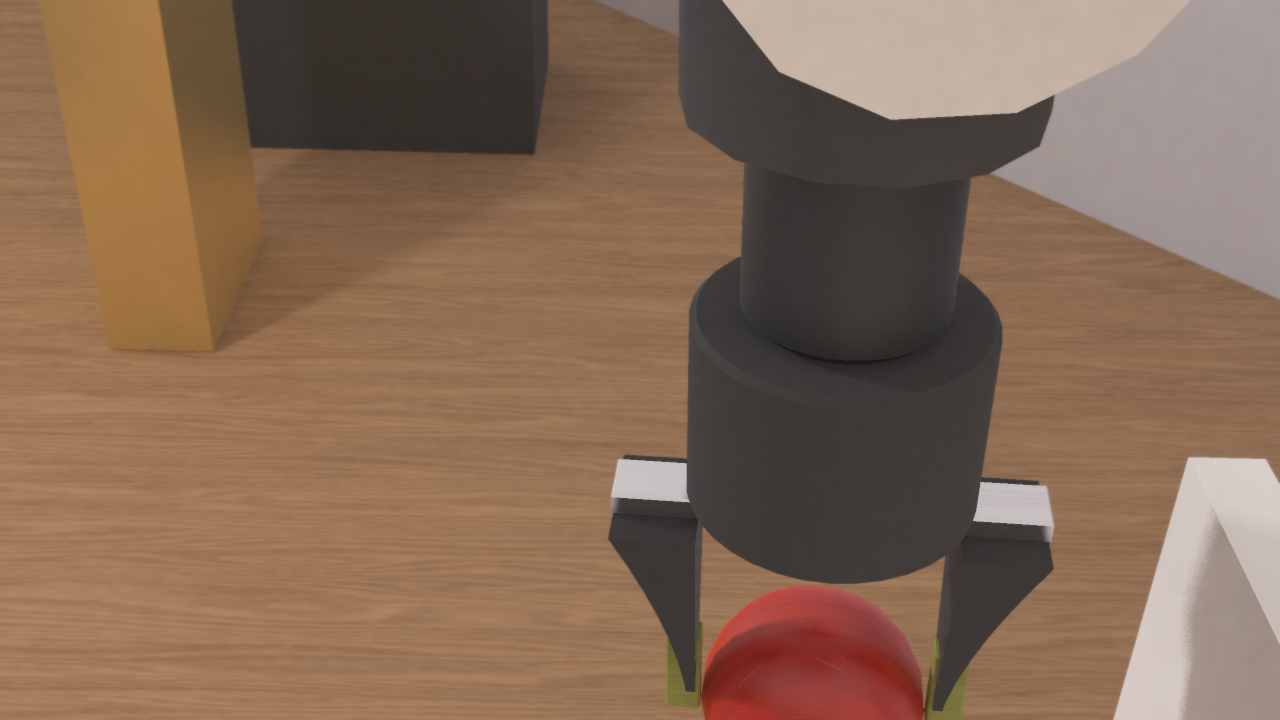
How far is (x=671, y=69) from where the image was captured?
360.1cm

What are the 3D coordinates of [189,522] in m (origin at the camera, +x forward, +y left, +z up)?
(2.178, 0.651, -0.235)

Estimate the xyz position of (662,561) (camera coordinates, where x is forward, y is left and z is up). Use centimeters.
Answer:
(36.8, -0.5, -4.9)

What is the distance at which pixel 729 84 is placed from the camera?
0.930 ft

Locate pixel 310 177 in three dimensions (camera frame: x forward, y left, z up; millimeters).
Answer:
(3088, 675, 374)

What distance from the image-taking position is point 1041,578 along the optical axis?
35.7 centimetres

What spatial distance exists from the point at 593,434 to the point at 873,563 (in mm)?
2048

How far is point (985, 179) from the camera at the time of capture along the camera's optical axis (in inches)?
124.32

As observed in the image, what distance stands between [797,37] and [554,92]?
3.286 metres

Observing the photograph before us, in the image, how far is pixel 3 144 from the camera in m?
3.179

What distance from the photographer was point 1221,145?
2.757 metres

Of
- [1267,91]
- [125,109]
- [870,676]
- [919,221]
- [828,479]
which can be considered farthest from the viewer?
[1267,91]

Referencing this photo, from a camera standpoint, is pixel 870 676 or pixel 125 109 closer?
pixel 870 676

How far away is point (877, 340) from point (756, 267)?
0.030 meters

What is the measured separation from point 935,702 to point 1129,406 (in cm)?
220.4

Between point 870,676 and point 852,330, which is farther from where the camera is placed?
point 870,676

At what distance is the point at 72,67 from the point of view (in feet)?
7.408

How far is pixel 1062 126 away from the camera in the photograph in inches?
118.29

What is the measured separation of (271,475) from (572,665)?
0.606m

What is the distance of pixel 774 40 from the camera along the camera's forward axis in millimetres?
243

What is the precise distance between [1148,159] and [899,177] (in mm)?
2785

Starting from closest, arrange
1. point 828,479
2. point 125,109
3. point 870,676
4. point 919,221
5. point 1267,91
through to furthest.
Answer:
1. point 919,221
2. point 828,479
3. point 870,676
4. point 125,109
5. point 1267,91

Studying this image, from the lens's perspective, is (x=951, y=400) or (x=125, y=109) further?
(x=125, y=109)
